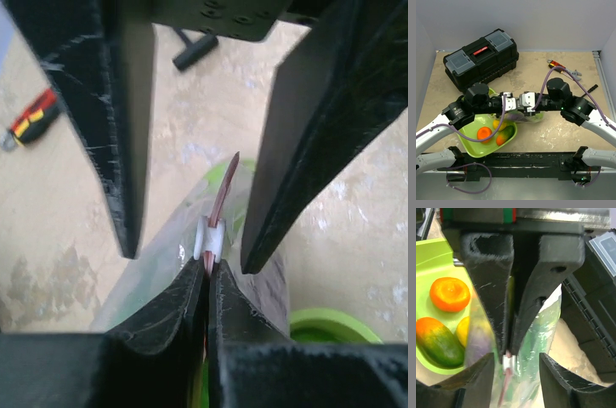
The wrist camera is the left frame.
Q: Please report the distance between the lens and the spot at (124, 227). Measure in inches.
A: 4.3
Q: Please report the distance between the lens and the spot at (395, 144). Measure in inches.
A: 15.8
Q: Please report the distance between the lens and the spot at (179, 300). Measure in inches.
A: 3.9
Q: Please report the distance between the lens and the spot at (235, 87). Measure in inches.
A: 19.9
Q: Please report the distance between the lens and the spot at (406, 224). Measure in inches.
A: 14.5
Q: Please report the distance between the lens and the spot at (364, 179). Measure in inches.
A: 15.8
